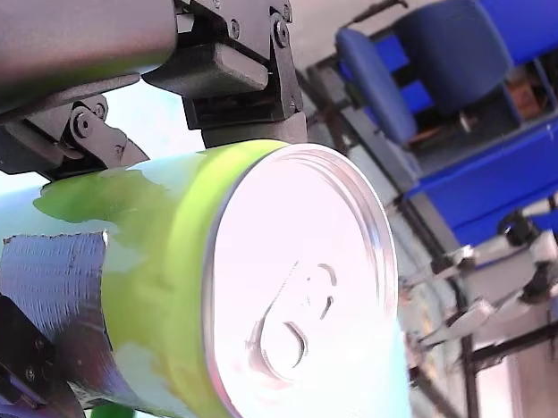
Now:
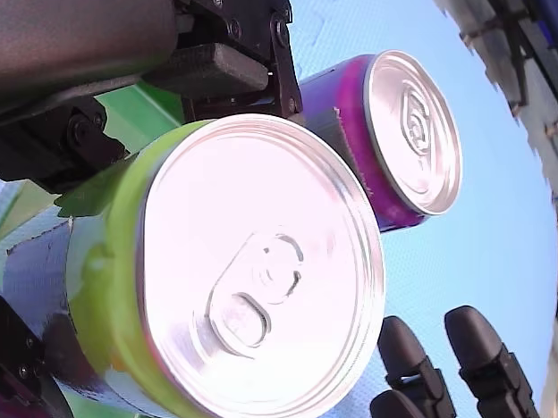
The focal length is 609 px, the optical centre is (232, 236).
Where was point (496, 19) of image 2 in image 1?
[317, 114]
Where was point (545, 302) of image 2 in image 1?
[393, 385]
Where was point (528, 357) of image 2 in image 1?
out of view
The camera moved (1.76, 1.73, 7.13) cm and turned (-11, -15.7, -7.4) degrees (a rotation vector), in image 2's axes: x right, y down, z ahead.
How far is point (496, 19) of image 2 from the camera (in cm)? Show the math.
Same point in image 1: (317, 114)
Lens distortion: too large to triangulate
Depth ≈ 179.8 cm
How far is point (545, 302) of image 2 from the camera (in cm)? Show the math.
Same point in image 1: (393, 385)
Lens distortion: too large to triangulate
Depth ≈ 62.2 cm
